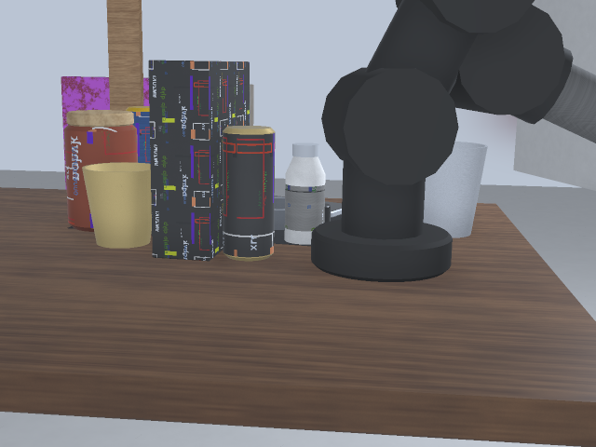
the cup at (455, 189) distance from viewpoint: 90.6 cm
the box at (191, 151) depth (from camera): 77.9 cm
closer to viewer the point at (142, 133) vs the point at (344, 268): the point at (344, 268)
point-to-point distance the point at (344, 268)–the cup at (455, 189): 23.1 cm
camera depth of the can at (248, 192): 78.5 cm
depth to the point at (323, 216): 88.8 cm
viewer distance to the point at (241, 181): 78.4 cm
